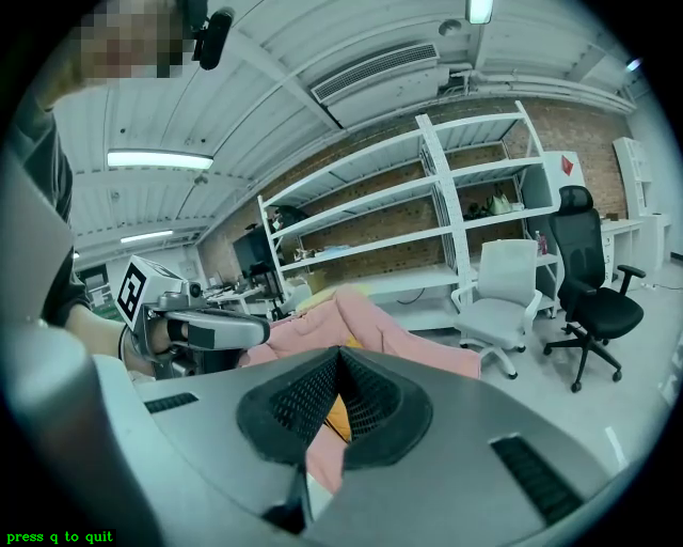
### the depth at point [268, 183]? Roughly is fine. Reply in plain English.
The camera depth at point [268, 183] is 2.5 m.

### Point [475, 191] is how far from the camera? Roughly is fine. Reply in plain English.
From the lens, point [475, 191] is about 1.4 m away.

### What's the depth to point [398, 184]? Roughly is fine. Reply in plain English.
Point [398, 184] has a depth from the camera of 1.8 m.

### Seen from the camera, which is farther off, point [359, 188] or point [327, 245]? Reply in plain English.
Seen from the camera, of point [359, 188] and point [327, 245] the further one is point [327, 245].

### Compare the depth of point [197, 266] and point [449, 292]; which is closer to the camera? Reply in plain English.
Looking at point [197, 266] and point [449, 292], what sits nearer the lens is point [449, 292].

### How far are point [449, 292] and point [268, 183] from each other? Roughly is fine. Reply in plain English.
Point [449, 292] and point [268, 183] are 3.3 m apart.

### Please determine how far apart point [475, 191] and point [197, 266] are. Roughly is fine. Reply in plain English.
Straight-line distance, point [475, 191] to point [197, 266]: 7.3 m.

